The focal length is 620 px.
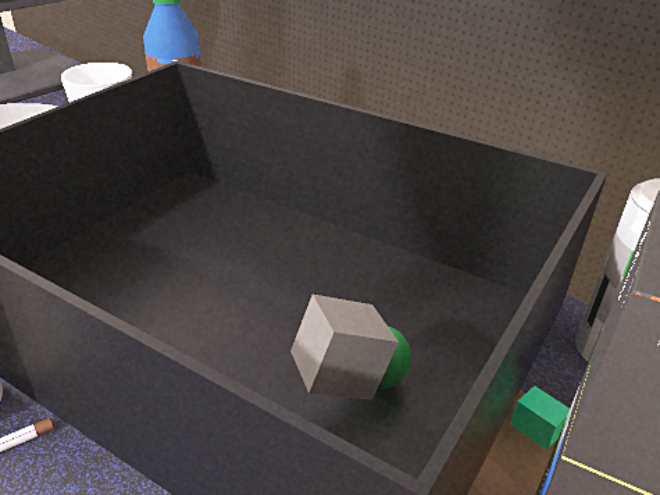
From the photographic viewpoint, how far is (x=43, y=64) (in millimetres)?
899

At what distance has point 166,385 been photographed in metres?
0.287

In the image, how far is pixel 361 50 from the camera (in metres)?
0.955

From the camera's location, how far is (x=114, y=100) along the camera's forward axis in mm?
540

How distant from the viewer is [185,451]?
0.310 meters

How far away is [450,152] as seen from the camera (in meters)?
0.483

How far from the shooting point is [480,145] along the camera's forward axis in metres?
0.468

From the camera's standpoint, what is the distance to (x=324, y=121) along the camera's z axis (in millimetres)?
533
